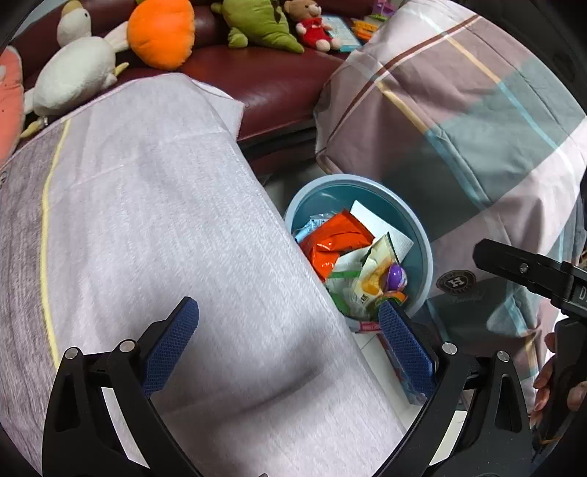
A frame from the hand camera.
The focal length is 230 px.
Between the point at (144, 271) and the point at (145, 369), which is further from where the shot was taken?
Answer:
the point at (144, 271)
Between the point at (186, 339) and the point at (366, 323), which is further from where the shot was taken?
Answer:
the point at (366, 323)
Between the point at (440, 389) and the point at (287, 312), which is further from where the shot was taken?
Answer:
the point at (287, 312)
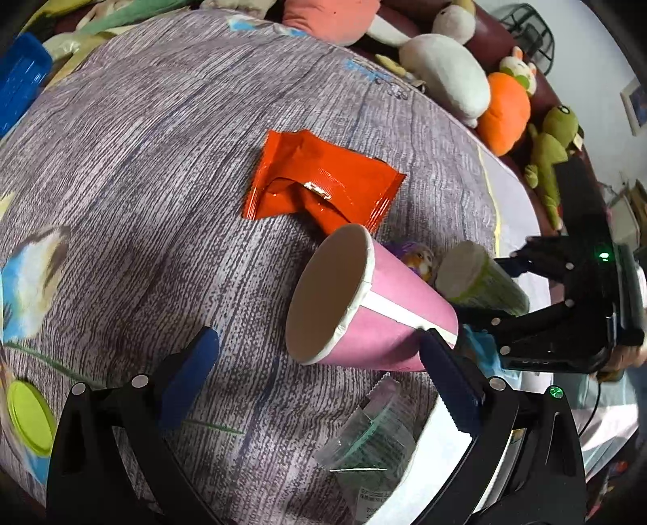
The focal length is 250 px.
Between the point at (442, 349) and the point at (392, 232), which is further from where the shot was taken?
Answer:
the point at (392, 232)
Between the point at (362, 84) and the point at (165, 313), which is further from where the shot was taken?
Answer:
the point at (362, 84)
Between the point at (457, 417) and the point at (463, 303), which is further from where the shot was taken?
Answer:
the point at (463, 303)
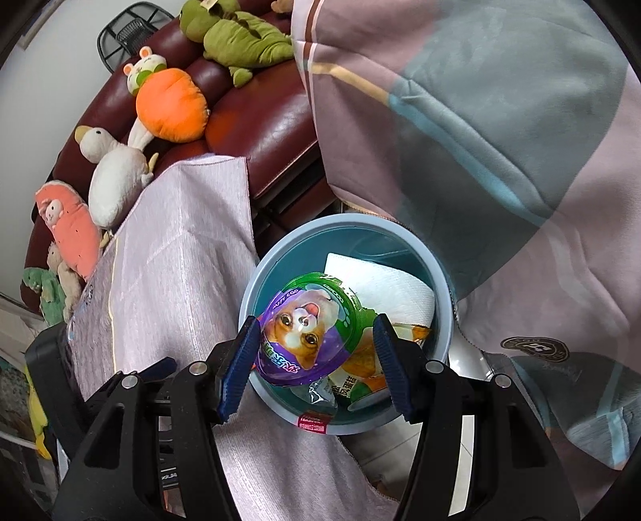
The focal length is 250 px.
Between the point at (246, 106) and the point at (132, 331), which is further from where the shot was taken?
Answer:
the point at (246, 106)
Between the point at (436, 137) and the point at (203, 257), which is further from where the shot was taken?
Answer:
the point at (203, 257)
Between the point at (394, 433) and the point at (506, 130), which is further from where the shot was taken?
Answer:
the point at (394, 433)
